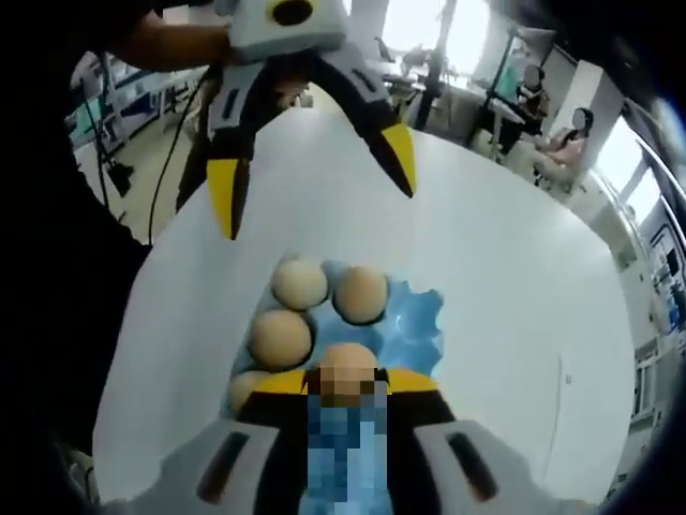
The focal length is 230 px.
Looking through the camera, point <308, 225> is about 250 mm away.
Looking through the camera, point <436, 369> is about 177 mm away.
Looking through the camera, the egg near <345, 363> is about 110 mm away.
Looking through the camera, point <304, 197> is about 274 mm away.
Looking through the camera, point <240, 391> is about 112 mm away.
